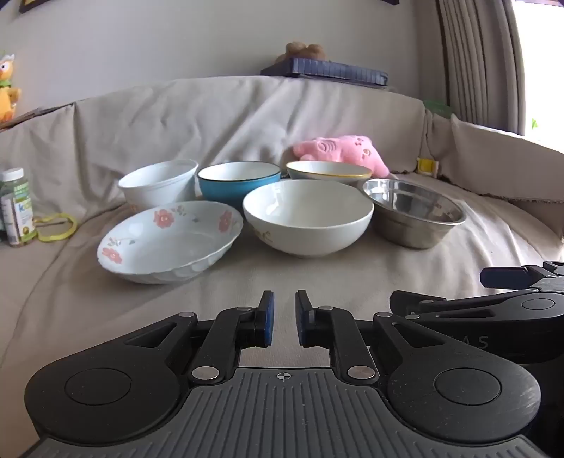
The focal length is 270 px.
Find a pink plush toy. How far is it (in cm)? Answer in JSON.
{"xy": [357, 150], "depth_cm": 64.3}
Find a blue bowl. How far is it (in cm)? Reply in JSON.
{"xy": [226, 183], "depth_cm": 37.1}
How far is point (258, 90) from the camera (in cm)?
61.0
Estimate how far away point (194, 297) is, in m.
0.257
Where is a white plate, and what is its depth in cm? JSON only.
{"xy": [169, 243], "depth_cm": 35.0}
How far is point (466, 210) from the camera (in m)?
0.471
